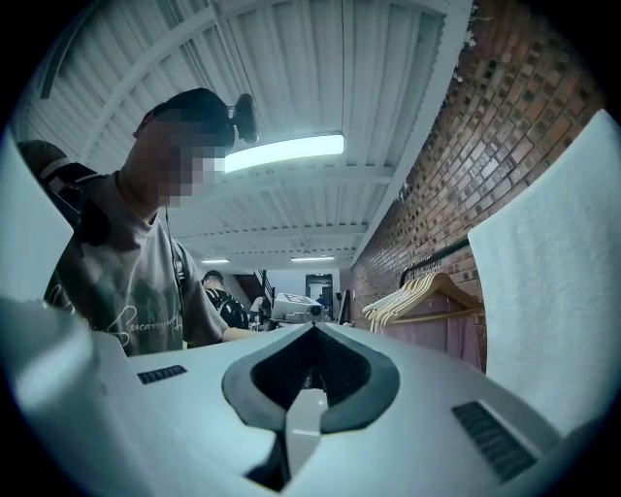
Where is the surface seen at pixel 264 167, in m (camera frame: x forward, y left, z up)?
(1.612, 0.605, 1.021)

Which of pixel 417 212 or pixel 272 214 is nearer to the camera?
pixel 417 212

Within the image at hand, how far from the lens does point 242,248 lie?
13.381 ft

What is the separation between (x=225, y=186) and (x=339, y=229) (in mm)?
2204

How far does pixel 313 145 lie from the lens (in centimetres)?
96.9

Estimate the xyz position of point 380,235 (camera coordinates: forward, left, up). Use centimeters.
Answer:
(201.8, -97.7, 21.9)

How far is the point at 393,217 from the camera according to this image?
1563 mm

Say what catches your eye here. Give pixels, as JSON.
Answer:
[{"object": "cloth", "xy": [553, 312]}]

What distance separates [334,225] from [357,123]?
6.690ft

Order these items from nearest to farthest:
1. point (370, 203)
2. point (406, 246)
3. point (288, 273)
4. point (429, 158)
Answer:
point (429, 158) → point (406, 246) → point (370, 203) → point (288, 273)

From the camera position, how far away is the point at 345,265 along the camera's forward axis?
441.0cm

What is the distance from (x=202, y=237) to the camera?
3353mm

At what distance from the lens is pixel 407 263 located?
130.4 cm

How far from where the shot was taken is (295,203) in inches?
91.52

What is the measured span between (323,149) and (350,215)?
5.741 ft

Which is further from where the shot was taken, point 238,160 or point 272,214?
point 272,214

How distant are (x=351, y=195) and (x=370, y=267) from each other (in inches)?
52.21

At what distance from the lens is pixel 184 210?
2.269m
